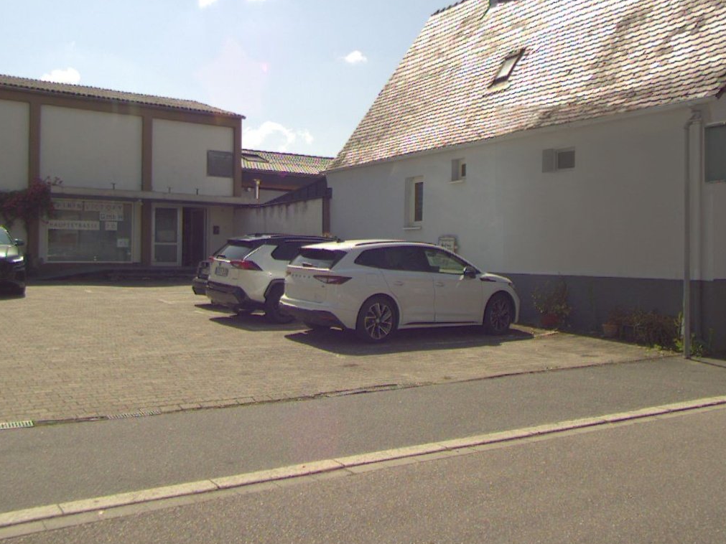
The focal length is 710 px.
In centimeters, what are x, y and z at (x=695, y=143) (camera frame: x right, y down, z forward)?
(482, -182, 1074)

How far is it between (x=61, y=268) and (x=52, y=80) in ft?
27.3

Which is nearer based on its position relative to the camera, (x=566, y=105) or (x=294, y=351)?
(x=294, y=351)

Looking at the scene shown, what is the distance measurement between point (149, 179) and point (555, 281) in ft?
54.1

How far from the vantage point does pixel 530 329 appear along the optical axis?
42.9 ft

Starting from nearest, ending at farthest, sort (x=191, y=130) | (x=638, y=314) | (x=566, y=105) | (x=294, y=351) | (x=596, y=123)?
(x=294, y=351), (x=638, y=314), (x=596, y=123), (x=566, y=105), (x=191, y=130)

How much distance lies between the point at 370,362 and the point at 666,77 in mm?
7392

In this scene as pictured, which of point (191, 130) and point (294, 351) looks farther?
point (191, 130)

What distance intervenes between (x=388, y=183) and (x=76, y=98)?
11.9 metres

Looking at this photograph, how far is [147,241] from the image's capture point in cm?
2509

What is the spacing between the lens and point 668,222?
11.9 m

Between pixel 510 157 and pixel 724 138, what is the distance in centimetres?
514

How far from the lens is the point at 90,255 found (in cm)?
2400

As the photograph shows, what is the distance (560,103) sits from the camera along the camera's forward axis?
1438cm

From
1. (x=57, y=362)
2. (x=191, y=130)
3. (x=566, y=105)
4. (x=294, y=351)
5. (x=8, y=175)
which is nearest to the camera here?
(x=57, y=362)

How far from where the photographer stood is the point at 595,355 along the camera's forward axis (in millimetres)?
10502

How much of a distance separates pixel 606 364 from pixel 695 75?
17.3 ft

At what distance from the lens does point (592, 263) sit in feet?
43.9

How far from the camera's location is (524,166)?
14772 millimetres

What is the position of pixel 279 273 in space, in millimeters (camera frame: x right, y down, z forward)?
(-1422, 34, 11847)

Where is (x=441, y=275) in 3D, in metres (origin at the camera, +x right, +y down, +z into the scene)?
(1.32, 0.06, 12.26)

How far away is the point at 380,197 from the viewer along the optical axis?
19.1 m

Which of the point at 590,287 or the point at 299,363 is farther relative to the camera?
the point at 590,287
